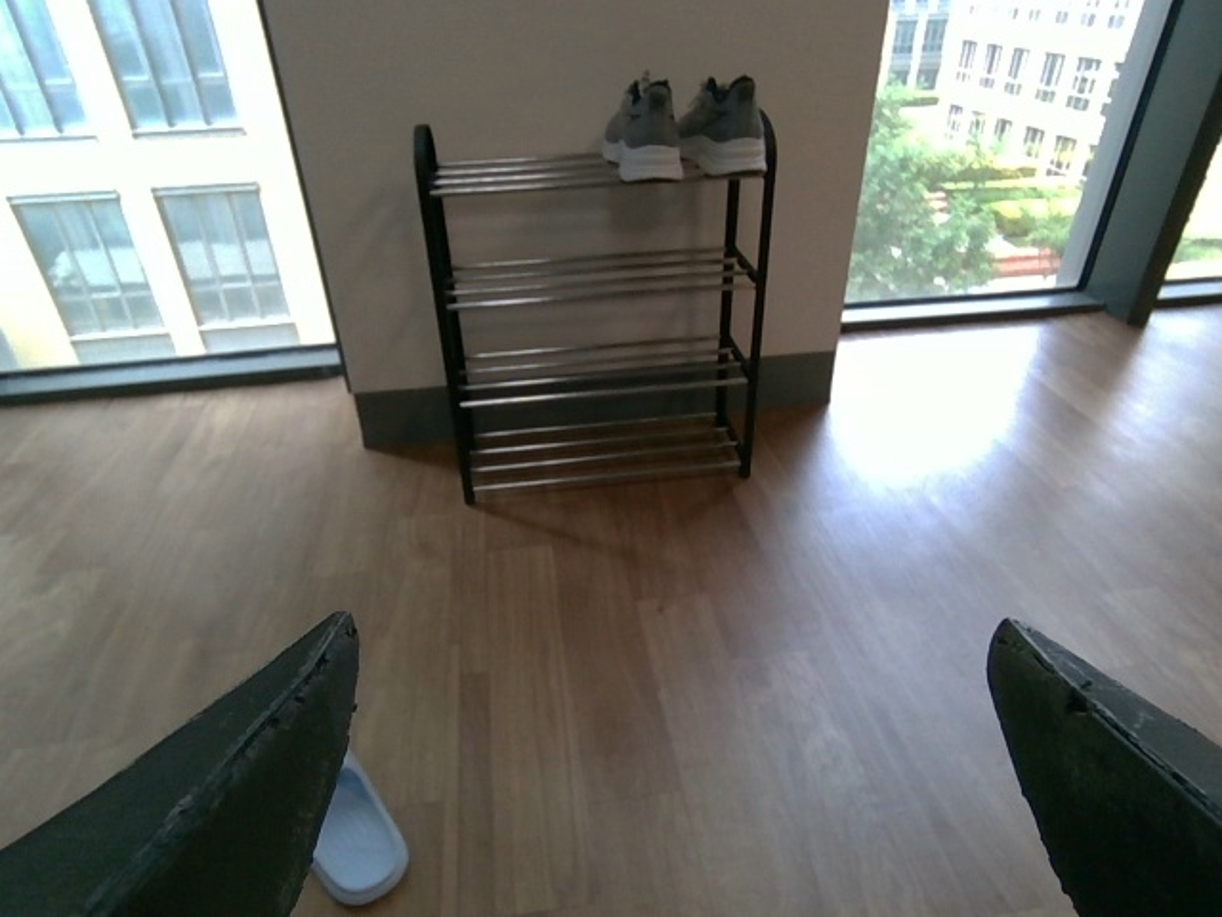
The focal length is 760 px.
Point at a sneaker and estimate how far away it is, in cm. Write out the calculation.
Position in the image: (722, 125)
Opposite edges: (716, 84), (725, 173)
Size in the image = sqrt((725 - 716)^2 + (173 - 84)^2) = 89 px
Physical size: about 10.1 cm
Distance = focal length * physical size / size in the image = 760 * 10.1 / 89 = 86.2 cm
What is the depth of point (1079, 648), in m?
0.81
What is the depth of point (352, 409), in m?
1.31
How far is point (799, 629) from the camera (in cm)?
83.9
